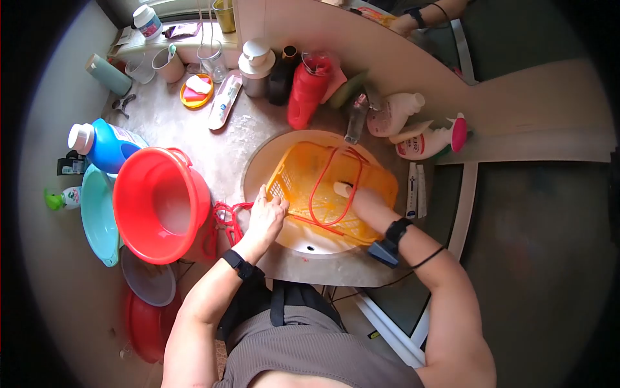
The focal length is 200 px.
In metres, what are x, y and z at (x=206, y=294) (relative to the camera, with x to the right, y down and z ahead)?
(-0.200, 0.165, 0.271)

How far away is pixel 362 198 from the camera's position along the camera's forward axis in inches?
17.97

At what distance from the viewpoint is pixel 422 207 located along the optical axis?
0.611m

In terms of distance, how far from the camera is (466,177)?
1.649 feet

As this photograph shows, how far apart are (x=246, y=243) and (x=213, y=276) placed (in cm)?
10.1

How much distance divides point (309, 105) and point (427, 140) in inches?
11.99

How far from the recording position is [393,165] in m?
0.598

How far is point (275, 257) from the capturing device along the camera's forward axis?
50.4 cm

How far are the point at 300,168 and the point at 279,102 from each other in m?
0.234

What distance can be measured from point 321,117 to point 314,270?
16.87 inches

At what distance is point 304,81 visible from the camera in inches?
12.56

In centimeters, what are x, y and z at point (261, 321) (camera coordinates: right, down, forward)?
(-13.4, 27.2, 36.4)

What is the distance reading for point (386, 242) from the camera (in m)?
0.393

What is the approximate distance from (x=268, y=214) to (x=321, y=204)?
23.9cm

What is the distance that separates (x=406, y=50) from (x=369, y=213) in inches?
15.66

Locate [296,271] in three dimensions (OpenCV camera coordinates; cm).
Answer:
(-7.0, 20.3, 52.5)

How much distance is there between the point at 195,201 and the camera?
11.11 inches

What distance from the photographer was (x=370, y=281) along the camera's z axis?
58.0cm
